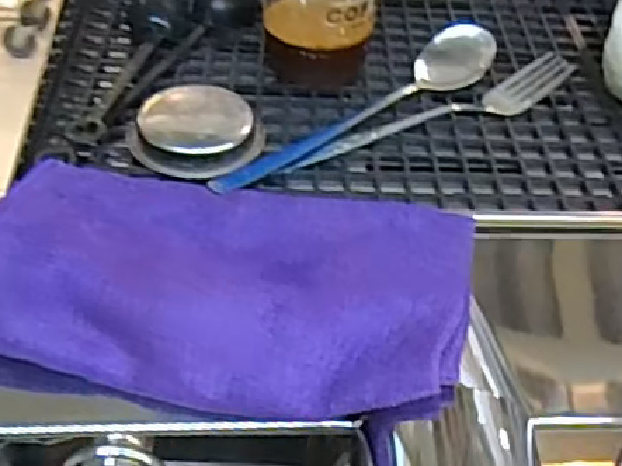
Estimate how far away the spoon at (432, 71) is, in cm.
45.3
